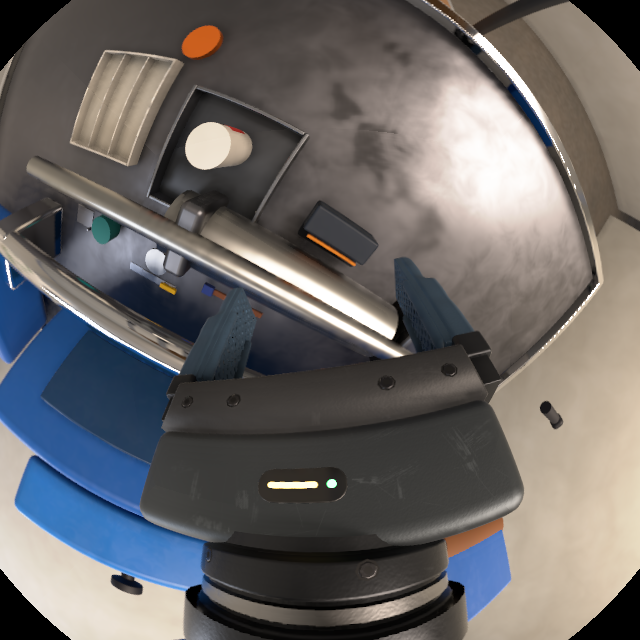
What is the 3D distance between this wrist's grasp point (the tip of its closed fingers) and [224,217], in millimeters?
209

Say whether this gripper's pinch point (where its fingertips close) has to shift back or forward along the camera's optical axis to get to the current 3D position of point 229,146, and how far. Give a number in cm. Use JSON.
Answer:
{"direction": "forward", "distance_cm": 4.2}

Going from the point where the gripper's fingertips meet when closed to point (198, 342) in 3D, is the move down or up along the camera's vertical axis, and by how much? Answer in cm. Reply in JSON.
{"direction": "down", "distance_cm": 2.9}

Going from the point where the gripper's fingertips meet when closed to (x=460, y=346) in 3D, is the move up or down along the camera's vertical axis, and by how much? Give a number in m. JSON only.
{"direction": "down", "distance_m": 0.026}

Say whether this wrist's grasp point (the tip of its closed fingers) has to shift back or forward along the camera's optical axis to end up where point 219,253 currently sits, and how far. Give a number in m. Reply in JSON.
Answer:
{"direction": "forward", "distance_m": 0.104}

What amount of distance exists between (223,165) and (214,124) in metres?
0.052

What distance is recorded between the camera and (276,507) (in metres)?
0.039

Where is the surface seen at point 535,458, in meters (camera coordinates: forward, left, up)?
(1.016, -1.488, -0.956)

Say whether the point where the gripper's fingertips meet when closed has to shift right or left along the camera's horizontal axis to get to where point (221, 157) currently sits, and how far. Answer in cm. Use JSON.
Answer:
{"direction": "left", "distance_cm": 10.3}

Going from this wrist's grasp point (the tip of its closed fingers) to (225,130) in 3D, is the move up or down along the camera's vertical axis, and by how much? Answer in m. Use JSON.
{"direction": "up", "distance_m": 0.174}

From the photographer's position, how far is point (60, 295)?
20.3 cm

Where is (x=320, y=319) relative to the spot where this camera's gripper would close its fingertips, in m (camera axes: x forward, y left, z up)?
(0.153, 0.000, -0.018)

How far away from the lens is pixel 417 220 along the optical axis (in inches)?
13.27

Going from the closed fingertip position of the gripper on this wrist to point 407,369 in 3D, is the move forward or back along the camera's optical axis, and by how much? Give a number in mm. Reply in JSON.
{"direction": "back", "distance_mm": 90}

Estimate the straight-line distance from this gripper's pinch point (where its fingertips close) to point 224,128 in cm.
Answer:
20.4

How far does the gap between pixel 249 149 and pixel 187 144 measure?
3.68 inches

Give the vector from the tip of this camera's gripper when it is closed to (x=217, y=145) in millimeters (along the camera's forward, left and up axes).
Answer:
(39, 106, 162)

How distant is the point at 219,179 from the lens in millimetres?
289

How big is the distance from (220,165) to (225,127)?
4.4 cm

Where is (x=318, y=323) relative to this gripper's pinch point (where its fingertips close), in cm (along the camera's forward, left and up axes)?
(15.7, 0.2, -2.3)
